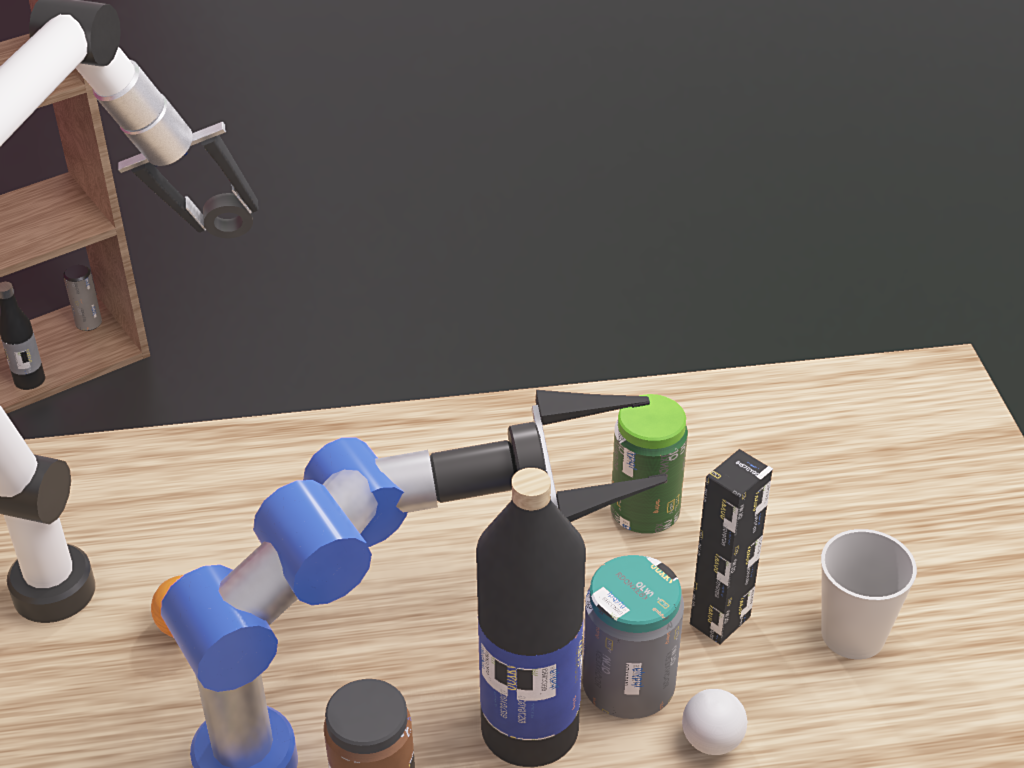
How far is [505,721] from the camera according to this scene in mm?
1337

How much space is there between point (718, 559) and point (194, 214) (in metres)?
0.727

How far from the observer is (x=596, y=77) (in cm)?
392.6

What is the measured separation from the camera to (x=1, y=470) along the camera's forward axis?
4.447 ft

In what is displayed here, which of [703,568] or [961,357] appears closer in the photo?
[703,568]

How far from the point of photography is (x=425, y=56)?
4.007 m

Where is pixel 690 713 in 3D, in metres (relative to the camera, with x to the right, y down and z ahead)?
(0.155, 0.286, 1.359)

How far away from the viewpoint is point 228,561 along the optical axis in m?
1.553

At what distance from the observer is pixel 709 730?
134.6cm

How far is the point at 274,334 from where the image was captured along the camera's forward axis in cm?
318.2

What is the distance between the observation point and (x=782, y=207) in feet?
11.500

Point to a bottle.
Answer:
[530, 626]

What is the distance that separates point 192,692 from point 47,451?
377 millimetres

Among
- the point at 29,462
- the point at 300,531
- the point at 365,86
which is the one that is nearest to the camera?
the point at 300,531

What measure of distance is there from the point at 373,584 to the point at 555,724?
274mm

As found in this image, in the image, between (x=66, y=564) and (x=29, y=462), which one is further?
(x=66, y=564)

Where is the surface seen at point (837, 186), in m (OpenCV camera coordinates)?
(0.742, -0.450, 3.565)

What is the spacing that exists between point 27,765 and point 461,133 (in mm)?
2557

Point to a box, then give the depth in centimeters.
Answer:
[729, 545], 138.3 centimeters
